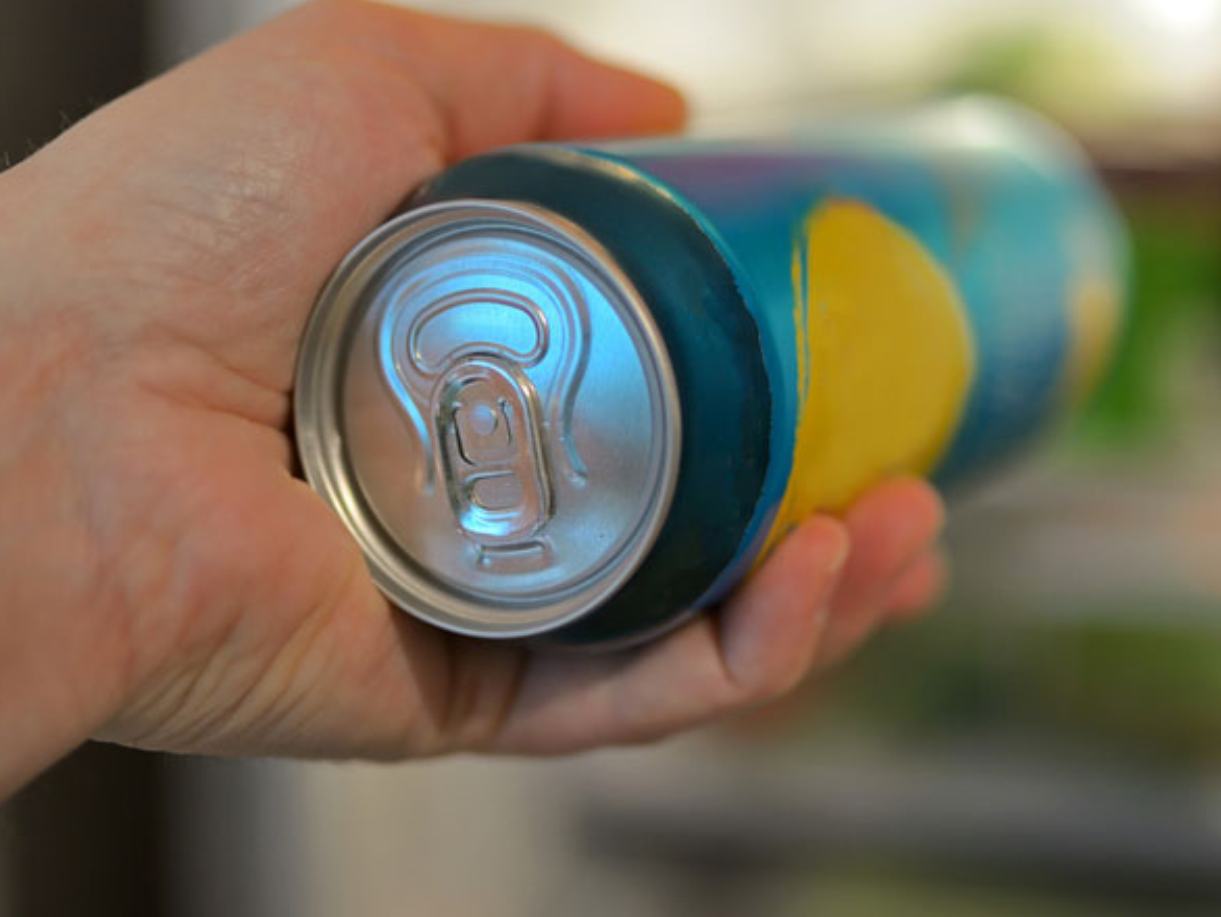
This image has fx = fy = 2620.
Input: How wide do my fingers need to spread to hold the canned drink in fridge at (692,355), in centimeters?
Output: 5.6 cm
Input: I'm about to grab the can top rim. How wide is it, in centimeters?
Output: 5.6 cm
Input: The can lid: how wide, in centimeters?
Output: 5.5 cm
